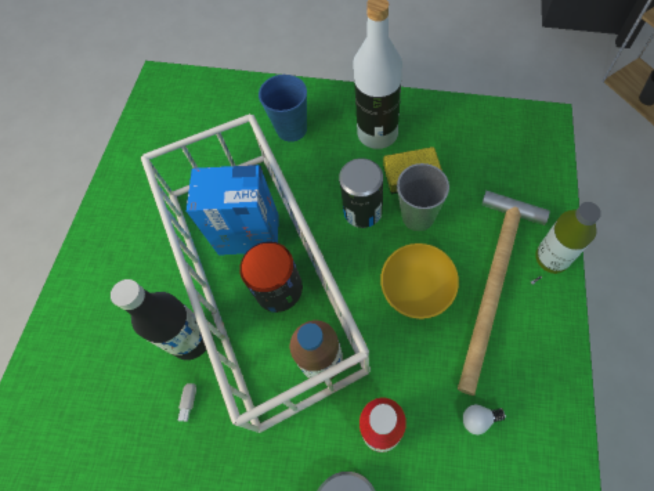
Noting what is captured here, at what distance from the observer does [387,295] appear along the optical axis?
2.619 ft

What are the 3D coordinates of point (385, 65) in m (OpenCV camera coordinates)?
(0.085, -0.266, 0.739)

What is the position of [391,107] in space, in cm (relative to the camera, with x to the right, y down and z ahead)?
(10.5, -22.6, 82.4)

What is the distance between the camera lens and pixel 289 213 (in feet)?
2.890

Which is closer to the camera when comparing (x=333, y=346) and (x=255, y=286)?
(x=333, y=346)

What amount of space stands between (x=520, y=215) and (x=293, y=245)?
381mm

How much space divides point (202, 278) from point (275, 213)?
0.491 feet

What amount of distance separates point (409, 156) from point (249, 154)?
0.290m

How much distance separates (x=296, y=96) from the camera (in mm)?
912

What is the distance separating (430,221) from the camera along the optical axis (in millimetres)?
825

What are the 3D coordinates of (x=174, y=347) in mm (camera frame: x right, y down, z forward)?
(-199, 133, 741)

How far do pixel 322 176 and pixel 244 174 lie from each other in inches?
8.19

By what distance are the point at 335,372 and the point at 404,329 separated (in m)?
0.180

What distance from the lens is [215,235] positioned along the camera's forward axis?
2.633ft

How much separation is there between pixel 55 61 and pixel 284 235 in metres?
1.465

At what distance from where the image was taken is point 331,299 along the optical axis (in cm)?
81.7

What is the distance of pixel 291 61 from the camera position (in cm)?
180.1

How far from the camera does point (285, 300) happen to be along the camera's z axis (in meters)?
0.787

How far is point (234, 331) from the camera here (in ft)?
2.705
